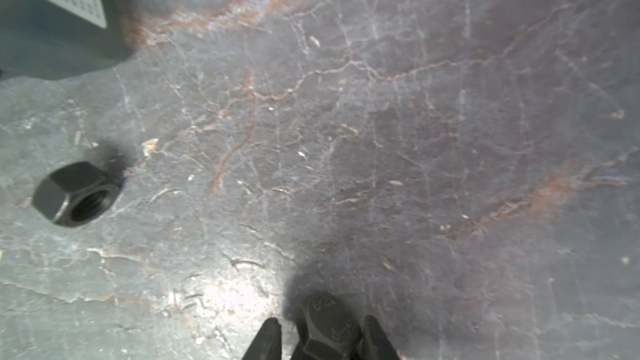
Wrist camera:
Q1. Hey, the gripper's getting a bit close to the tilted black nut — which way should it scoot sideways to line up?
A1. left

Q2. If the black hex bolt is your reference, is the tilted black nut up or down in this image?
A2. up

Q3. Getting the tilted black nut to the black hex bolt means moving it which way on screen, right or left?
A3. right

